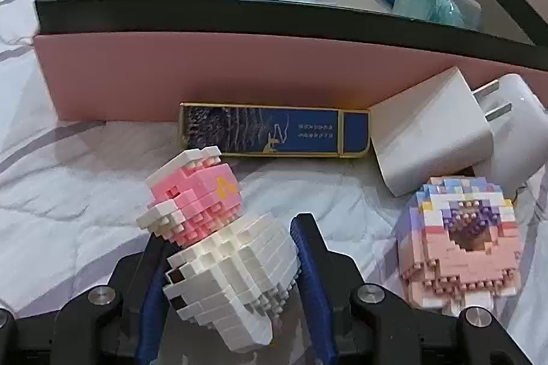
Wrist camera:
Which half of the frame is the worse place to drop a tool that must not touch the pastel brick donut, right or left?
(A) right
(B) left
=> A
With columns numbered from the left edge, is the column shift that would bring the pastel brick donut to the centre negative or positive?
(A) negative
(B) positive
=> A
